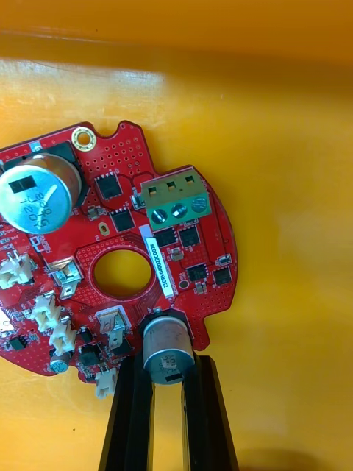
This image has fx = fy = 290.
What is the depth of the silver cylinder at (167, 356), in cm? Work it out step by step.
Physical size ≈ 2.2 cm
Edges: (162, 313), (171, 384)
Size in pixels = √((171 - 162)² + (384 - 313)²) = 72 px
Depth = focal length · physical size / size in pixels = 290 · 2.2 / 72 = 8.9 cm
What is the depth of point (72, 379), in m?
0.127
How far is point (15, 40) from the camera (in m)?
0.075
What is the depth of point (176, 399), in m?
0.129
